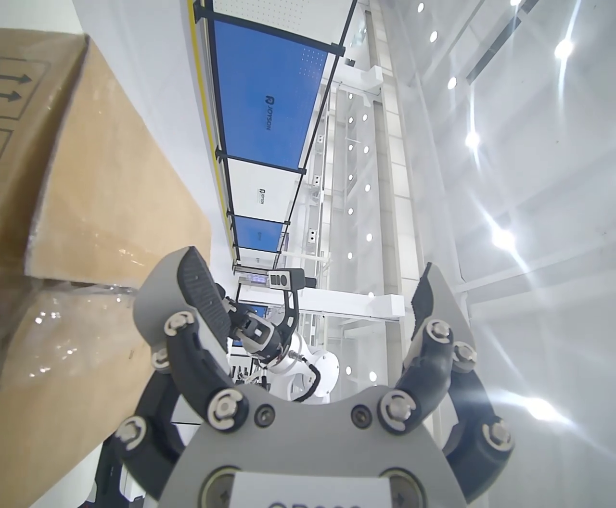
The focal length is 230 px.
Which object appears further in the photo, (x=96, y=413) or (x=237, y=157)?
(x=237, y=157)

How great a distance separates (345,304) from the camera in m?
6.984

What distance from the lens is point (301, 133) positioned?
2.613m

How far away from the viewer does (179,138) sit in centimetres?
181.8

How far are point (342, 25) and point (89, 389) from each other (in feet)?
8.026

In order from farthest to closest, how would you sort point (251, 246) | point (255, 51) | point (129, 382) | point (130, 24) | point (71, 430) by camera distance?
point (251, 246)
point (255, 51)
point (130, 24)
point (129, 382)
point (71, 430)

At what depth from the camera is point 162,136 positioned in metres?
1.544

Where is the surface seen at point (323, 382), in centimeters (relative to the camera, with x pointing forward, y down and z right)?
(42.5, 24.1, 1.8)

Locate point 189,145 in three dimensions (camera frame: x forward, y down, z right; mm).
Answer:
(2037, -986, -1127)

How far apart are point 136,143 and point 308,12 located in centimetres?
227.7

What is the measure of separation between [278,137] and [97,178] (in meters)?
2.890

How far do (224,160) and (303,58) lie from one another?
62.63 inches

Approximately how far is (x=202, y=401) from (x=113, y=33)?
1.593 meters

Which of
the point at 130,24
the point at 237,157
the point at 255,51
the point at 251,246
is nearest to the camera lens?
the point at 130,24

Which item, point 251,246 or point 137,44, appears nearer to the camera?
point 137,44

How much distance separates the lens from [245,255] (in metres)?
5.861

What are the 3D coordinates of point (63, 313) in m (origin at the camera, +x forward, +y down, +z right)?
(0.115, 0.032, -0.135)

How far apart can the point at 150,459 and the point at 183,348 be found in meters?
0.031

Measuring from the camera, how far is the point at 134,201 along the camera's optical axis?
0.523 feet

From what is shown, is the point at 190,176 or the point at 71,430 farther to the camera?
the point at 190,176

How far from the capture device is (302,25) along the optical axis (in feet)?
5.582

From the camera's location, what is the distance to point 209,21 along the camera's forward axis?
1679mm

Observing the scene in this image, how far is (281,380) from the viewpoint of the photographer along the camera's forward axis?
0.384m
